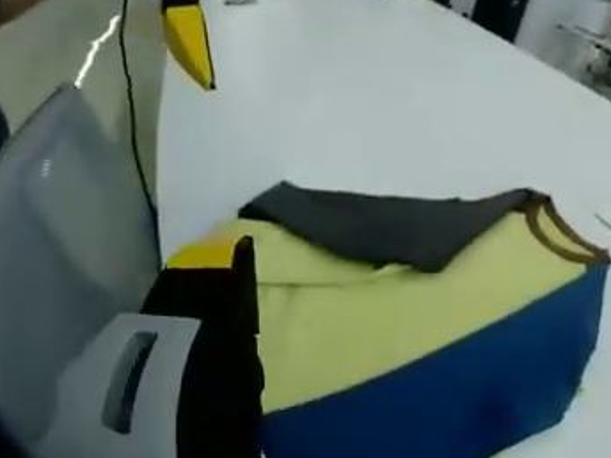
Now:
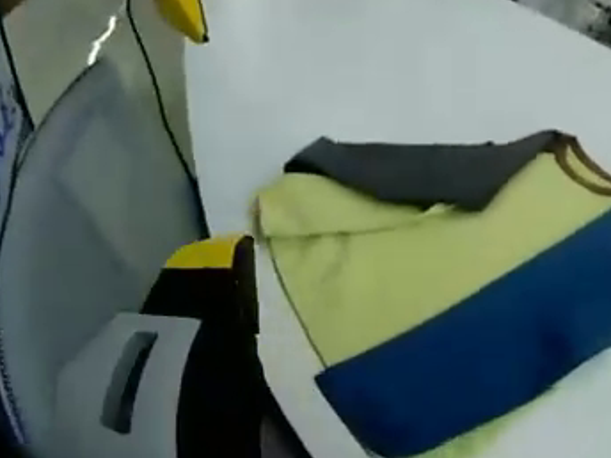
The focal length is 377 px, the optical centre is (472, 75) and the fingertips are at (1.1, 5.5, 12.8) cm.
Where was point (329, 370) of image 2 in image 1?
[265, 417]
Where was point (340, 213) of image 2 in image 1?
[290, 265]
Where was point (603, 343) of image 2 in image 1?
[549, 420]
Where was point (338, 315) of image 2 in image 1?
[280, 365]
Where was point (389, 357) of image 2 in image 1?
[327, 413]
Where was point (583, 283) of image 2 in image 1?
[539, 354]
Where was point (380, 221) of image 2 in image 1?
[331, 276]
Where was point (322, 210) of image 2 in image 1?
[272, 259]
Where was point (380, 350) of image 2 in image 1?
[319, 404]
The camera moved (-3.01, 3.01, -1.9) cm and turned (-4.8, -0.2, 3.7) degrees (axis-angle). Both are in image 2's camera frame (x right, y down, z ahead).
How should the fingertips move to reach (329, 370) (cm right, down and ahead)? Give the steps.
In image 1: (265, 417)
Lens distortion: too large to triangulate
Depth ≈ 18.9 cm
Right of the camera ≈ -10.0 cm
Down from the camera ≈ 20.7 cm
Offset = (right, down, depth) - fingertips = (-10.0, 20.7, 18.9) - (1.1, 5.5, 12.8) = (-11.1, 15.2, 6.1) cm
Would the fingertips close on that exact spot? no
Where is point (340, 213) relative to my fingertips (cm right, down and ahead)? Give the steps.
In image 1: (290, 265)
Lens distortion: too large to triangulate
Depth ≈ 32.1 cm
Right of the camera ≈ -12.4 cm
Down from the camera ≈ 13.0 cm
Offset = (right, down, depth) - fingertips = (-12.4, 13.0, 32.1) - (1.1, 5.5, 12.8) = (-13.5, 7.5, 19.3) cm
Would the fingertips close on that exact spot? no
